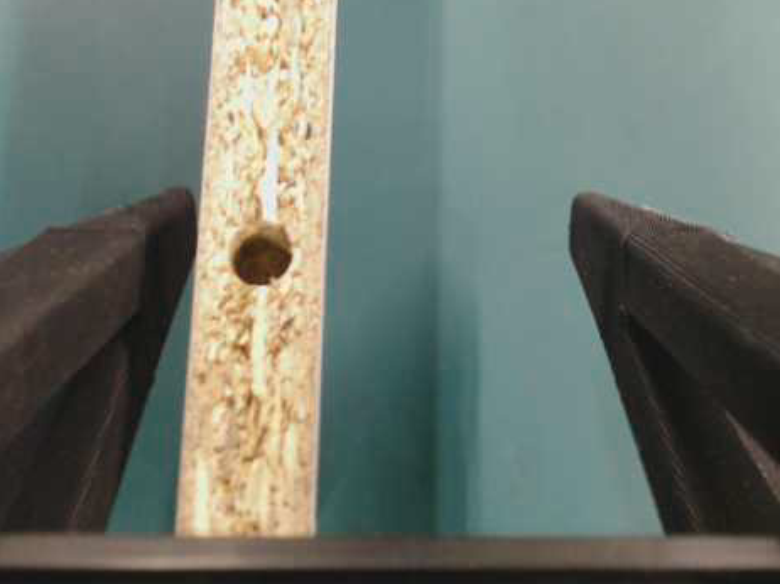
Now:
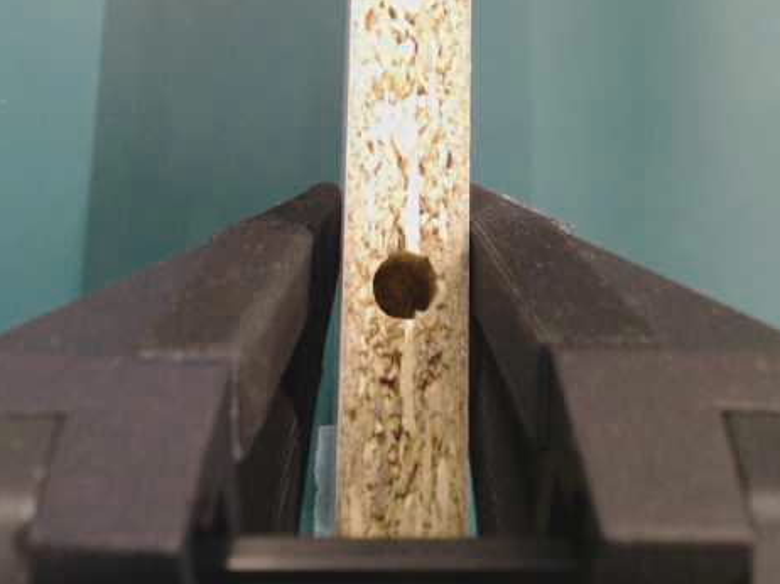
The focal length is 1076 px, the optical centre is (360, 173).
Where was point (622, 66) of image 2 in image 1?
[545, 58]
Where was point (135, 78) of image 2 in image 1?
[66, 82]
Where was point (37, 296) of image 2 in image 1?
out of view
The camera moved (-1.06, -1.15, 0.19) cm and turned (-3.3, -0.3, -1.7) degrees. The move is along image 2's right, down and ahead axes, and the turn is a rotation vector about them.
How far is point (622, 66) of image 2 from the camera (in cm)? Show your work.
In image 1: (545, 58)
Lens distortion: small
Corrected for the turn = (545, 58) rotated by (3.3, 0.3, 1.7) degrees = (557, 0)
Disparity in y = 0 − 66 = -66 px
Pixels from centre = 0 − 173 = -173 px
Depth = (focal length × move down − pixels from centre × move ahead) / disparity = (1076 × (-1.15) − (-173) × 0.19) / (-66) = (-1237.4 − (-32.87)) / (-66) = -1204.53 / (-66) = 18.3 cm
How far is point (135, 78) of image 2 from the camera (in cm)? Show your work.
In image 1: (66, 82)
Lens distortion: small
Corrected for the turn = (66, 82) rotated by (3.3, 0.3, 1.7) degrees = (74, 11)
Disparity in y = 11 − 78 = -67 px
Pixels from centre = 11 − 173 = -162 px
Depth = (focal length × move down − pixels from centre × move ahead) / disparity = (1076 × (-1.15) − (-162) × 0.19) / (-67) = (-1237.4 − (-30.78)) / (-67) = -1206.62 / (-67) = 18.0 cm
